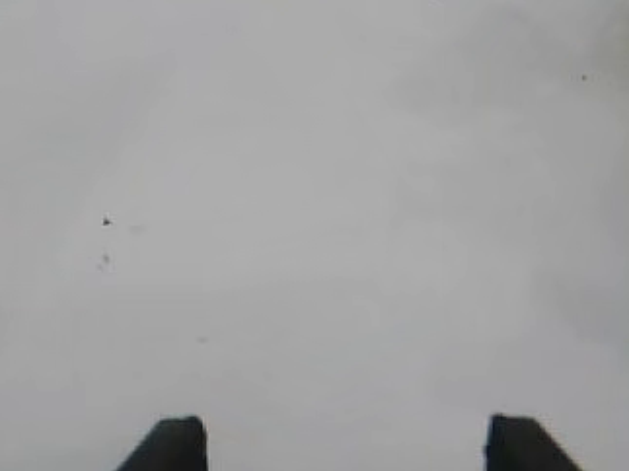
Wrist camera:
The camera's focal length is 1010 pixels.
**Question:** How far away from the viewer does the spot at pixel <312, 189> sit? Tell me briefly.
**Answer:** 17.7 inches.

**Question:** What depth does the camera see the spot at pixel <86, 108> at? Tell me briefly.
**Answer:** The camera is 19.3 inches from the spot at pixel <86, 108>.

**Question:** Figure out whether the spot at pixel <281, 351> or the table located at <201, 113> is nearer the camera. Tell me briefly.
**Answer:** The spot at pixel <281, 351>.

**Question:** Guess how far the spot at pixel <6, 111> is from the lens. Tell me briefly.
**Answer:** The depth is 19.4 inches.

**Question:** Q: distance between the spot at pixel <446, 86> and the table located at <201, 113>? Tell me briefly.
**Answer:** Close to 4.7 inches.

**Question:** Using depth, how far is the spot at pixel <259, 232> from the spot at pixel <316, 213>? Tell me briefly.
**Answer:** ~1.0 inches

